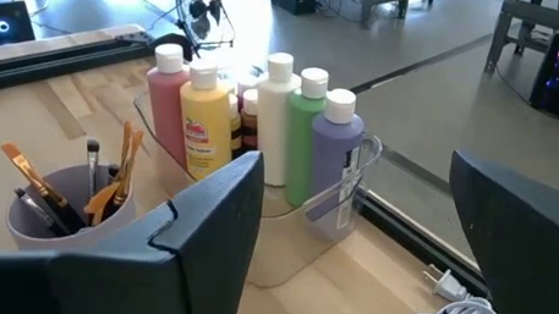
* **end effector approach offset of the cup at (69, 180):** 16.9 centimetres
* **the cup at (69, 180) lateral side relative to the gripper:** left
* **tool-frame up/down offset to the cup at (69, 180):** 10.7 centimetres down
